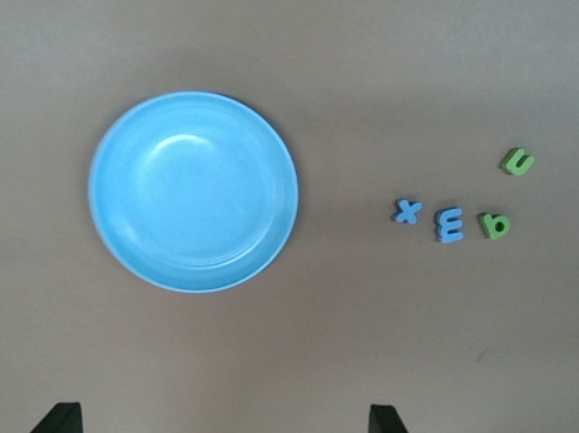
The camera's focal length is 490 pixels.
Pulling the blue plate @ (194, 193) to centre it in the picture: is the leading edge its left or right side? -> right
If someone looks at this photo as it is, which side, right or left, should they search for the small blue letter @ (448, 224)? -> right
